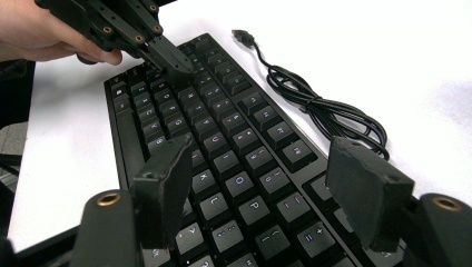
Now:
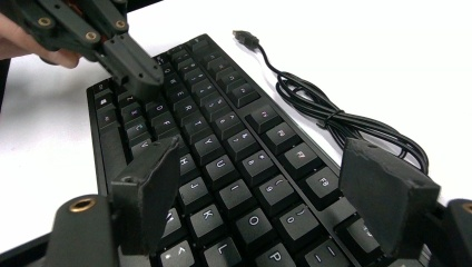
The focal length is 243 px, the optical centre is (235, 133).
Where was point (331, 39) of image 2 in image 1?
[319, 36]
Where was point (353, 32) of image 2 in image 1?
[339, 30]
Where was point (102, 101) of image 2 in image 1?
[118, 92]
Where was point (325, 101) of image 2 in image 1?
[307, 90]
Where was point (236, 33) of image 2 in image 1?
[234, 32]
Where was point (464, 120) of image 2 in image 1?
[425, 105]
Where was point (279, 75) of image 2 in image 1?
[270, 68]
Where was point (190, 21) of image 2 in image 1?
[195, 22]
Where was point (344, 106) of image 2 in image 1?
[324, 94]
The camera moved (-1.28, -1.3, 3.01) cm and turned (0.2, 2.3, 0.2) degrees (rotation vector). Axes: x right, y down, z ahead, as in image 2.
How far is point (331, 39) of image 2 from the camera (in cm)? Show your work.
In image 1: (319, 36)
Lens distortion: small
Corrected for the turn = (319, 36) rotated by (-0.2, -2.3, -0.2) degrees = (308, 38)
Parallax in x = 308 − 331 = -23 px
Pixels from centre = 308 − 235 = 73 px
Depth = (focal length × move right − pixels from centre × move ahead) / parallax = (243 × (-1.28) − 73 × 3.01) / (-23) = (-311.04 − 219.73) / (-23) = -530.77 / (-23) = 23.1 cm
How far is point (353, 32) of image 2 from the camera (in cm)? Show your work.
In image 1: (339, 30)
Lens distortion: small
Corrected for the turn = (339, 30) rotated by (-0.2, -2.3, -0.2) degrees = (327, 32)
Parallax in x = 327 − 353 = -26 px
Pixels from centre = 327 − 235 = 92 px
Depth = (focal length × move right − pixels from centre × move ahead) / parallax = (243 × (-1.28) − 92 × 3.01) / (-26) = (-311.04 − 276.92) / (-26) = -587.96 / (-26) = 22.6 cm
